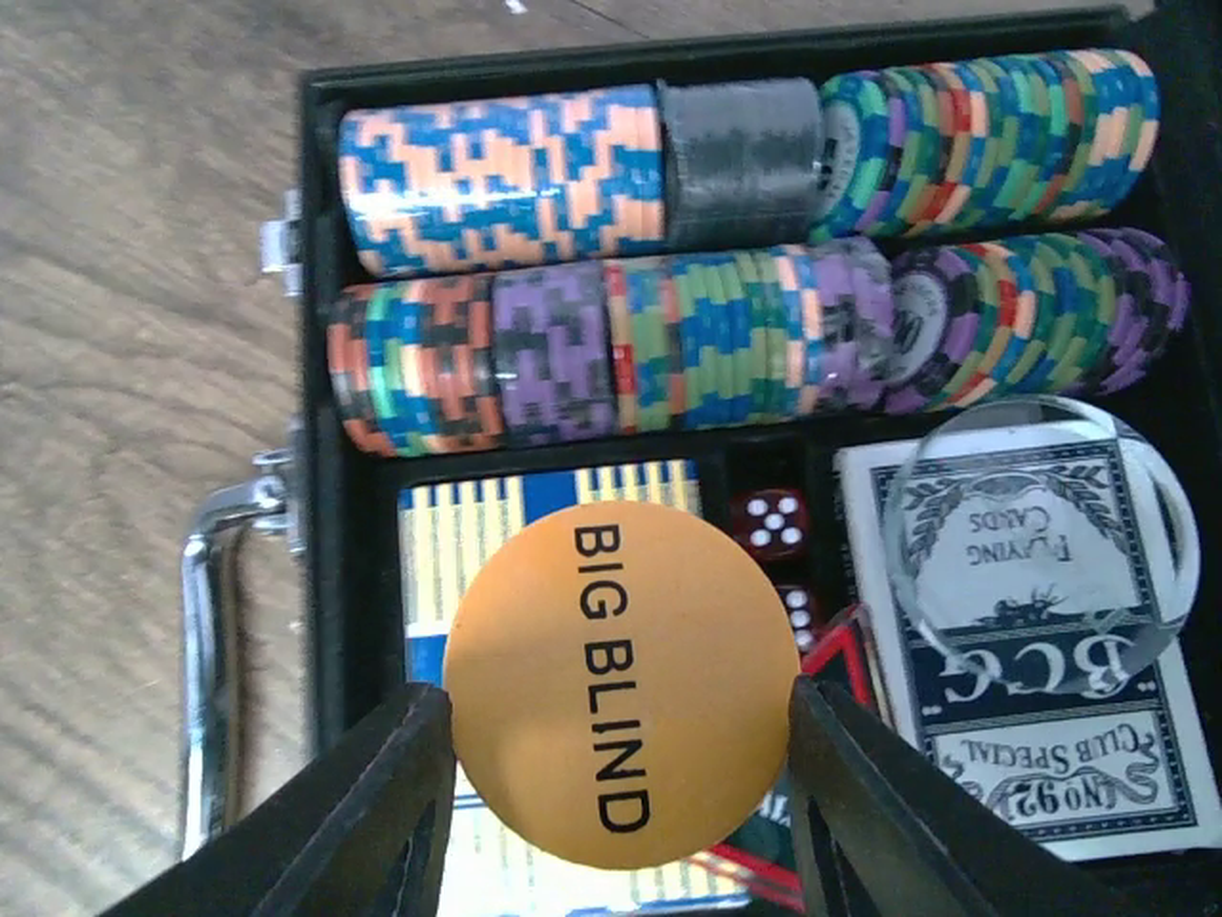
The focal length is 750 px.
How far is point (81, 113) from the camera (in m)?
0.214
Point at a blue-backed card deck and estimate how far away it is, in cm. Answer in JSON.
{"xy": [1100, 774], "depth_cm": 15.1}
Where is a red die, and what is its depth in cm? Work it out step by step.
Pixel: (770, 524)
Edge pixels: (732, 525), (808, 525)
Size in pixels = 808 - 732 = 76 px
Real size ~ 1.7 cm
Distance = focal length * real size / size in pixels = 750 * 1.7 / 76 = 16.8 cm
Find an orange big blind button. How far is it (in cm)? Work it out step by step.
Pixel: (621, 658)
Edge pixels: (592, 864), (644, 503)
Size in pixels = sqrt((644 - 592)**2 + (864 - 503)**2) = 365 px
Real size ~ 4.4 cm
Distance = focal length * real size / size in pixels = 750 * 4.4 / 365 = 9.0 cm
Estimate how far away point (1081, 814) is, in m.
0.150
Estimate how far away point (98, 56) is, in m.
0.217
